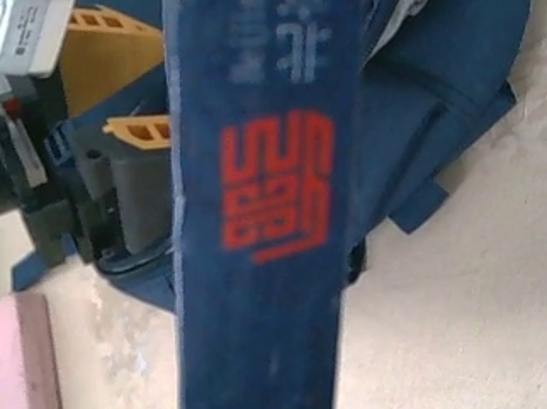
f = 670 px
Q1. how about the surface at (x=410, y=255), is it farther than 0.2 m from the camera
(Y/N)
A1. Y.

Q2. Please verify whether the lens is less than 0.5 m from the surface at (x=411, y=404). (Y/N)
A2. Y.

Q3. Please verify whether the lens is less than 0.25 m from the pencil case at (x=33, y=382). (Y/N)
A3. N.

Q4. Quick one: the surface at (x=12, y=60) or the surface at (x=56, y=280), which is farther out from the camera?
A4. The surface at (x=56, y=280) is deeper.

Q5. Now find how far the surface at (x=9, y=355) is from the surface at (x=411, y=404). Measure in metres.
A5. Estimated: 0.324 m.

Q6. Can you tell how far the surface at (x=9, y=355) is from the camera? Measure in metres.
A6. 0.483 m, roughly.

